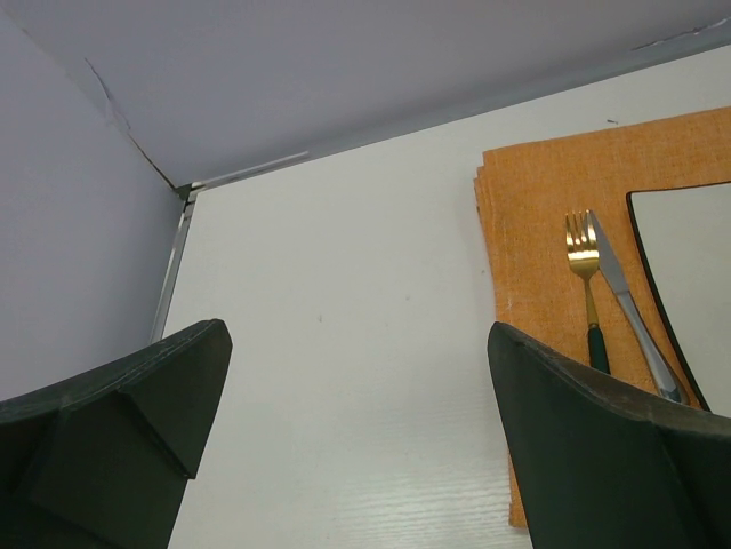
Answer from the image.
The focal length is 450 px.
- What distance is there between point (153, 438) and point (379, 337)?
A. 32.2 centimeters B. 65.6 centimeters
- A
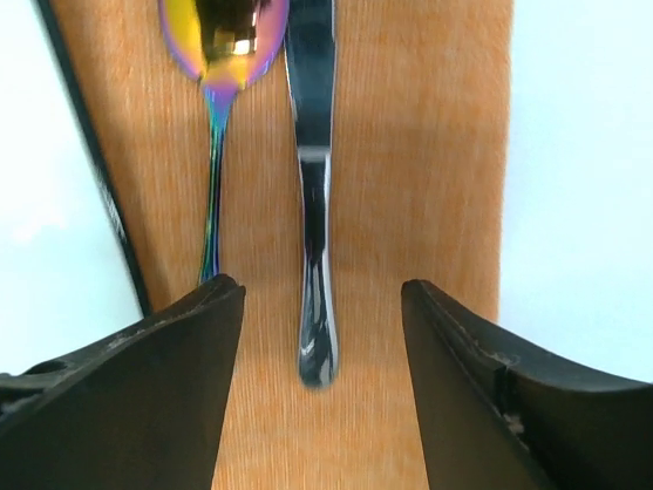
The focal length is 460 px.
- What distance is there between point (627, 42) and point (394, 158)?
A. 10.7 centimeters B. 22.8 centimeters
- A
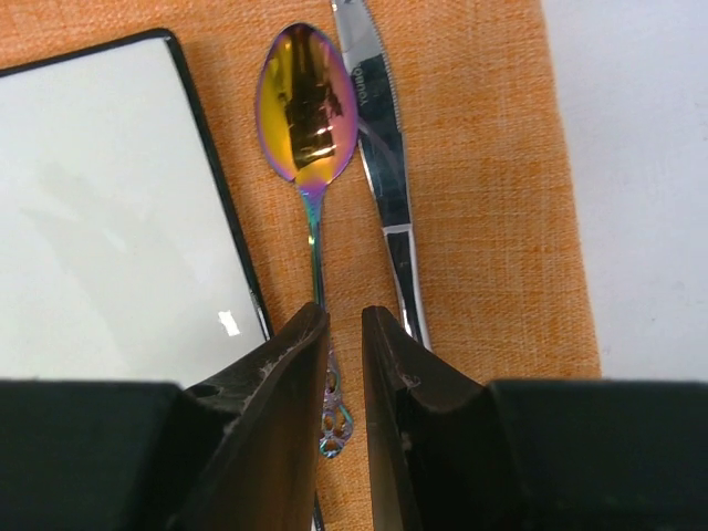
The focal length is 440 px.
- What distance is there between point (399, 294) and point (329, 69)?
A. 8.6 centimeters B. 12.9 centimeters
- A
